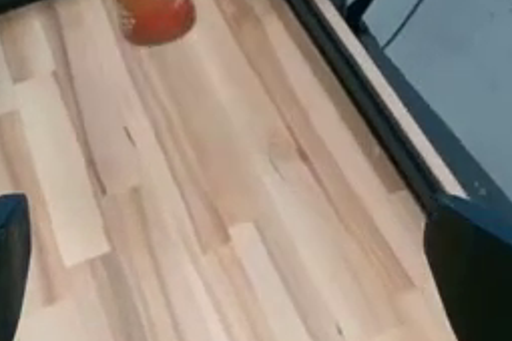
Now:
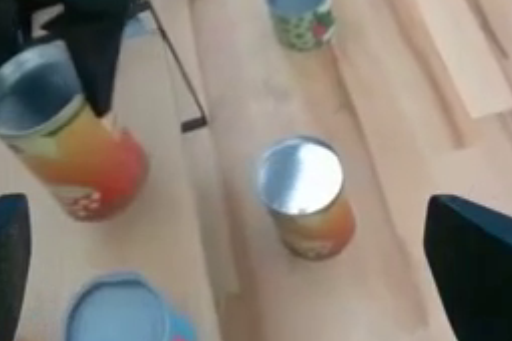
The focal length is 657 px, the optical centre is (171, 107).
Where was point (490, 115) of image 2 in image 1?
[83, 262]
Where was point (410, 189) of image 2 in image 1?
out of view
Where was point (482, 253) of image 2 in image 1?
on the gripper
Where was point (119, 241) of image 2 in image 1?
out of view
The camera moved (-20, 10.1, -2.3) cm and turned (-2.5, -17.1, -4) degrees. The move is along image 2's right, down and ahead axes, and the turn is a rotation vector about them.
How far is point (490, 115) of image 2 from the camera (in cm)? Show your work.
In image 1: (83, 262)
Lens distortion: small
Without the rotation = (83, 262) rotated by (2.5, 17.1, 4) degrees = (271, 233)
Shift in x = 271 - 490 = -219 px
Pixels from centre = 271 - 171 = 100 px
Depth = (focal length × move right - pixels from centre × move ahead) / shift = (657 × (-20) - 100 × (-2.3)) / (-219) = (-13140 - (-230)) / (-219) = -12910 / (-219) = 58.9 cm
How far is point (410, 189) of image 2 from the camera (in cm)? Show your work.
In image 1: out of view, so can't triangulate
Depth by eye ≈ 56.3 cm
